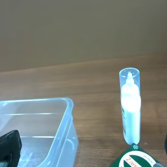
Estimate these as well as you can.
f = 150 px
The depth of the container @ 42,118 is 11.7 inches.
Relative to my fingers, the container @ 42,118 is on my left.
